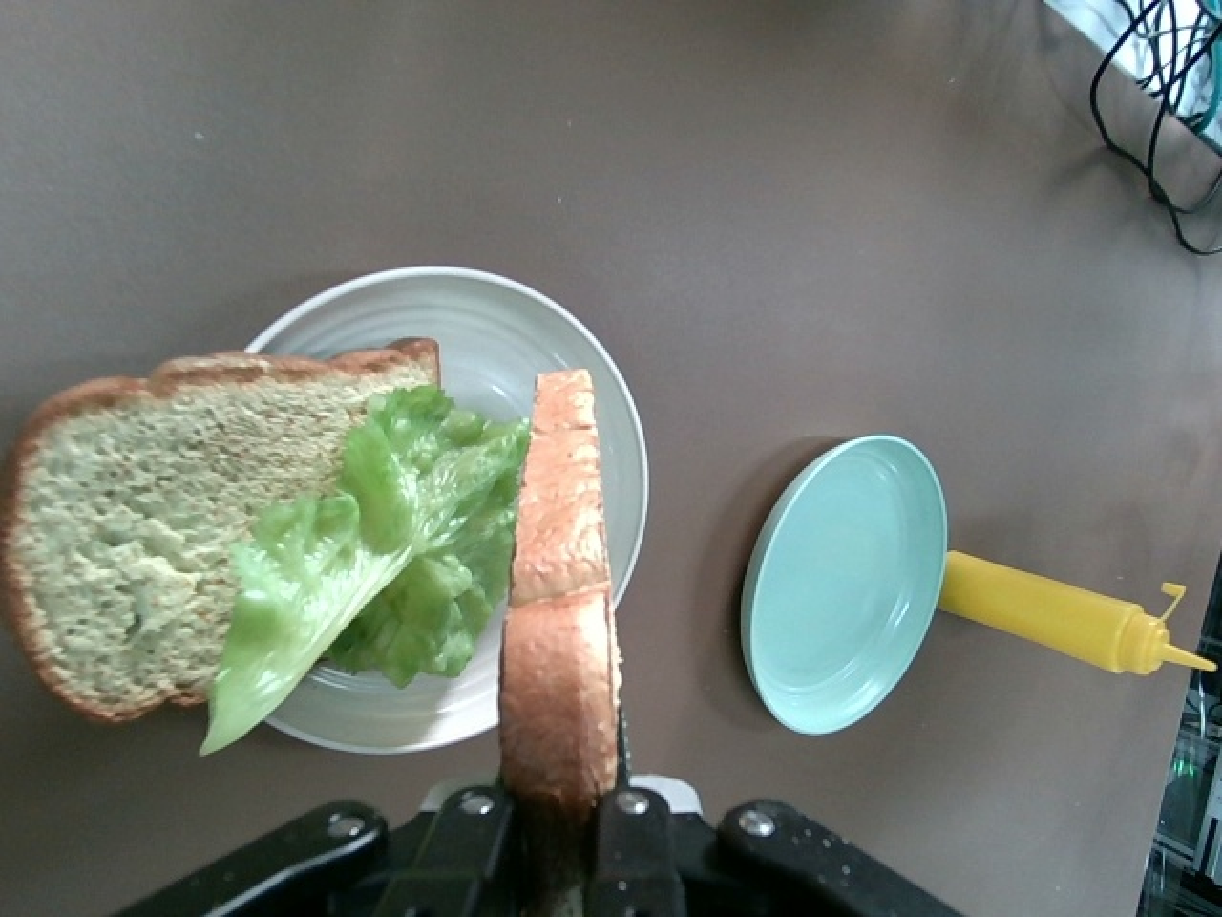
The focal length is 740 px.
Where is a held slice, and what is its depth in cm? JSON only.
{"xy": [562, 612], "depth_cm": 12.0}
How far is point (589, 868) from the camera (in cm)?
10.8
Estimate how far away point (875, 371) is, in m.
0.490
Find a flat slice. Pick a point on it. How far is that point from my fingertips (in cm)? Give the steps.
Where the fingertips would meet: at (571, 746), depth ≈ 16.4 cm
Flat slice: at (134, 526), depth ≈ 21.2 cm
Ahead = object depth - fingertip depth = 21.2 - 16.4 = 4.8 cm
Right of the fingertips ≈ -12.9 cm
Down from the fingertips ≈ -4.5 cm
Distance = √(ahead² + right² + down²) = √(4.8² + (-12.9)² + (-4.5)²) = 14.5 cm
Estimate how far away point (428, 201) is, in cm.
29.7
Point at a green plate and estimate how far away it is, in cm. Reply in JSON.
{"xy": [846, 583], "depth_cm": 50.4}
